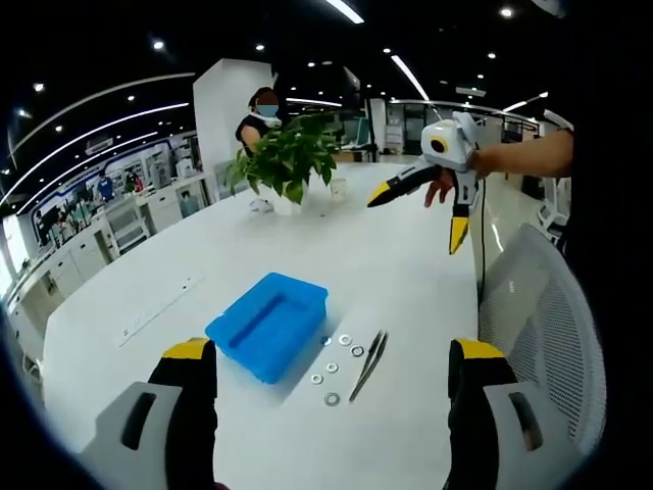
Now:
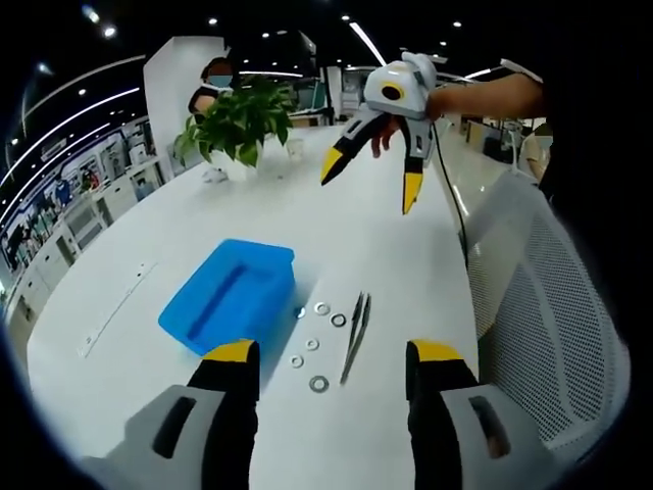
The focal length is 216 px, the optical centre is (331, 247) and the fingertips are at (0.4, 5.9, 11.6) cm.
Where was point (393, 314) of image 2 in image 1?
[406, 350]
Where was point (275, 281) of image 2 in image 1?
[309, 312]
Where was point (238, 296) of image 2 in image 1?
[276, 320]
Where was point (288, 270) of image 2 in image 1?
[321, 305]
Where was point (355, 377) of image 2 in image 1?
[364, 397]
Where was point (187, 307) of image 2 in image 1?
[231, 323]
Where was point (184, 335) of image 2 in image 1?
[226, 345]
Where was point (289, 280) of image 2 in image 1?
[321, 313]
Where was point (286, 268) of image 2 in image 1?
[320, 304]
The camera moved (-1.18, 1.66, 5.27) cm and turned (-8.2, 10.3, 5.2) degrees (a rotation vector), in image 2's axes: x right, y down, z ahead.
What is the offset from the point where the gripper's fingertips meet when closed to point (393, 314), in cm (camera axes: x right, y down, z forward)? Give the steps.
In image 1: (406, 350)
Lens distortion: too large to triangulate
Depth ≈ 24.9 cm
Right of the camera ≈ 7.7 cm
Down from the camera ≈ 8.4 cm
From the fingertips = (right, down, depth) − fingertips = (7.7, 8.4, 24.9) − (0.4, 5.9, 11.6) = (7.3, 2.5, 13.3) cm
Would the fingertips close on that exact spot? no
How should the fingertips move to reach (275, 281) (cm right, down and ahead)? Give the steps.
In image 1: (309, 312)
Lens distortion: small
Corrected for the turn = (309, 312) rotated by (8.2, -10.3, -5.2) degrees = (275, 284)
Parallax in y = 284 − 281 = 3 px, too small to triangulate
Depth ≈ 24.1 cm
Right of the camera ≈ -6.4 cm
Down from the camera ≈ 3.9 cm
From the fingertips = (right, down, depth) − fingertips = (-6.4, 3.9, 24.1) − (0.4, 5.9, 11.6) = (-6.8, -2.0, 12.5) cm
Would the fingertips close on that exact spot? no
